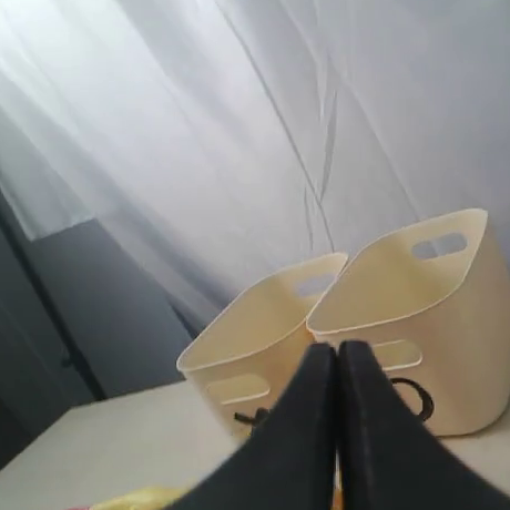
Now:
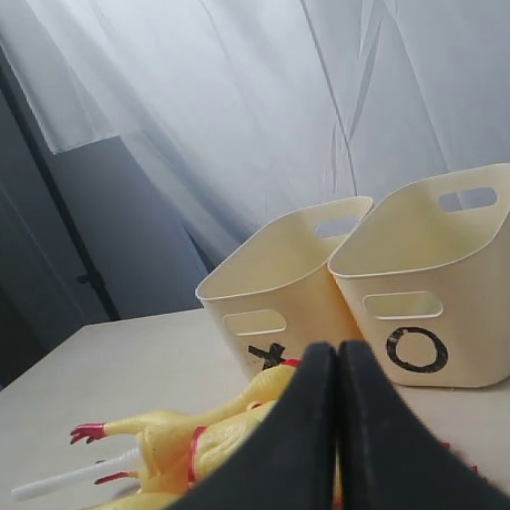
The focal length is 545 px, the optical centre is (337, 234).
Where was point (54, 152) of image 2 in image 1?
[32, 239]
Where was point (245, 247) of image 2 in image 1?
[225, 314]
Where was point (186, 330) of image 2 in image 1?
[173, 407]
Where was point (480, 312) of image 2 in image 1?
[459, 355]
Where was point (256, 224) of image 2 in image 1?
[237, 290]
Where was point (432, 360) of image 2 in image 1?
[419, 410]
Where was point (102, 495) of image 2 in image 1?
out of view
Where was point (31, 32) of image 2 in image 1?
[4, 125]
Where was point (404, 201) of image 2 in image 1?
[378, 253]
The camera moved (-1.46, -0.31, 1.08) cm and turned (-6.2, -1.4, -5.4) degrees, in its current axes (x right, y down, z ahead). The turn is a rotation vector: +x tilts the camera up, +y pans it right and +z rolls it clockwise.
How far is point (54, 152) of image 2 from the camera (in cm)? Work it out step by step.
Same point in image 1: (32, 239)
Lens distortion: small
Corrected for the turn = (32, 239) rotated by (6.2, 1.4, 5.4) degrees = (51, 152)
Shift in x = 51 - 54 = -3 px, too small to triangulate
Depth ≈ 125.3 cm
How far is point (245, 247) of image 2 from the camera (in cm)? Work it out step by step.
Same point in image 1: (225, 314)
Lens distortion: small
Corrected for the turn = (225, 314) rotated by (6.2, 1.4, 5.4) degrees = (236, 244)
Shift in x = 236 - 245 = -9 px, too small to triangulate
Depth ≈ 73.9 cm
